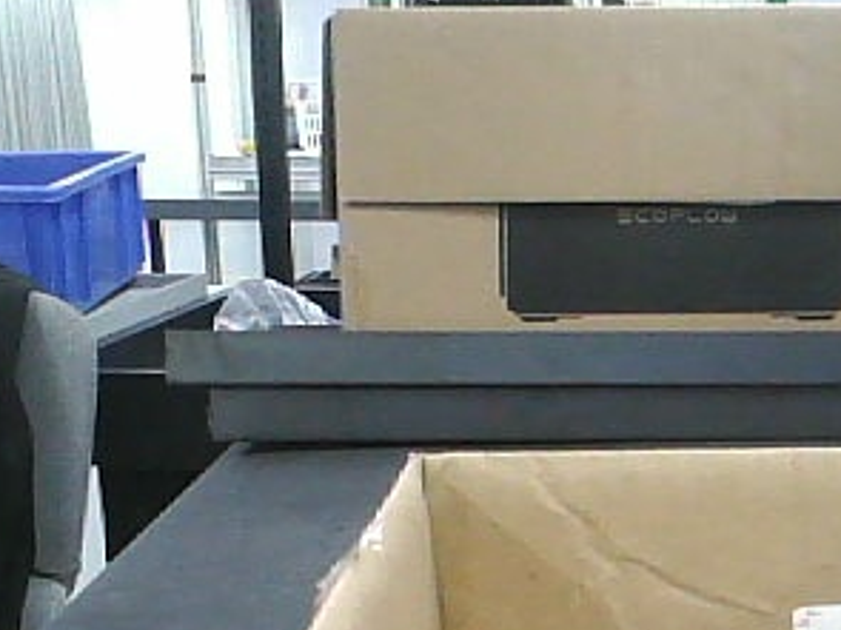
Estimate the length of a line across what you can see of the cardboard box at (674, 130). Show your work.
Physical size ≈ 21.4 cm
Endpoints: (673, 10), (677, 326)
Size in the image = √((677 − 673)² + (326 − 10)²) = 316 px
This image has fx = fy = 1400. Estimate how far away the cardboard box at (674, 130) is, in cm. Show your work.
Depth = focal length × physical size / size in the image = 1400 × 21.4 / 316 = 94.8 cm
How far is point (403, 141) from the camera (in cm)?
95.5
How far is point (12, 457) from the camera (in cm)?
112.6
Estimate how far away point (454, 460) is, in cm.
35.4
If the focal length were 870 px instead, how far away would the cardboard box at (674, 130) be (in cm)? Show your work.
Depth = focal length × physical size / size in the image = 870 × 21.4 / 316 = 58.9 cm
